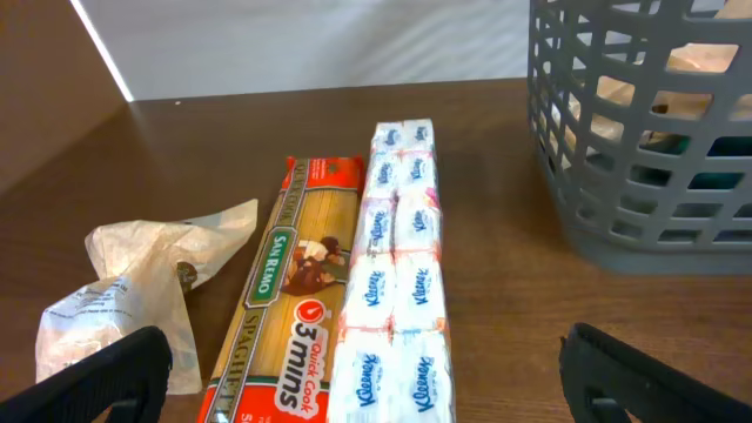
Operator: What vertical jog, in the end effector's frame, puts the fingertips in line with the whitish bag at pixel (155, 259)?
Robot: down by 81 mm
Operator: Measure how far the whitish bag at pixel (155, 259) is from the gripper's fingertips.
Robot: 245 mm
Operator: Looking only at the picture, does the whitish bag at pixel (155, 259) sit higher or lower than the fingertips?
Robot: higher
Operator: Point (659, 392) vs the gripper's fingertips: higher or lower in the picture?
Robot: lower
